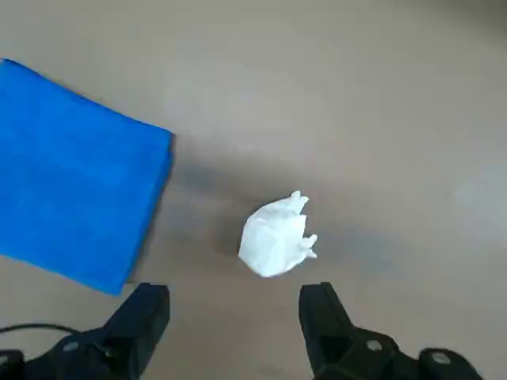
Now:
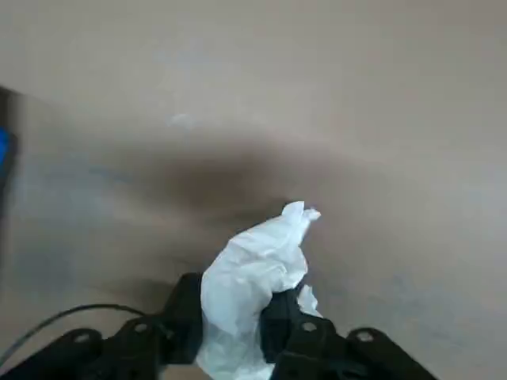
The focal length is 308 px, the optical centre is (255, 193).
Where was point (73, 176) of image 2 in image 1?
[198, 172]
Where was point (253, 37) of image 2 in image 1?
[283, 109]
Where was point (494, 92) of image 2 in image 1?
[400, 134]
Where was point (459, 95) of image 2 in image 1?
[382, 135]
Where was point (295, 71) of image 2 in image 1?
[302, 125]
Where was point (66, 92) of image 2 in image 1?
[198, 134]
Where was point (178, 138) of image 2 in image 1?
[247, 155]
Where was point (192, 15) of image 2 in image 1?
[256, 100]
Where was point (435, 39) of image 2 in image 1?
[369, 109]
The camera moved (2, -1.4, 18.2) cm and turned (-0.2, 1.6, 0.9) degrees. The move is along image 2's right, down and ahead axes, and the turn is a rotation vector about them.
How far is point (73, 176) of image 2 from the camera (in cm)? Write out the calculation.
Same point in image 1: (198, 172)
Lens distortion: small
Corrected for the turn = (198, 172) rotated by (0.2, -1.6, -0.9) degrees = (189, 172)
Shift in x = 189 - 73 = 116 px
Pixels from centre = 189 - 255 = -66 px
Depth = (focal length · move right - pixels from centre · move ahead) / shift = (308 · 2 - (-66) · 18.2) / 116 = (616 - (-1201.2)) / 116 = 1817.2 / 116 = 15.7 cm
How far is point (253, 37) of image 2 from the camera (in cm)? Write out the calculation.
Same point in image 1: (283, 109)
Lens distortion: small
Corrected for the turn = (283, 109) rotated by (0.2, -1.6, -0.9) degrees = (273, 108)
Shift in y = 108 - 37 = 71 px
Pixels from centre = 108 - 193 = -85 px
Depth = (focal length · move down - pixels from centre · move ahead) / shift = (308 · (-1.4) - (-85) · 18.2) / 71 = (-431.2 - (-1547)) / 71 = 1115.8 / 71 = 15.7 cm
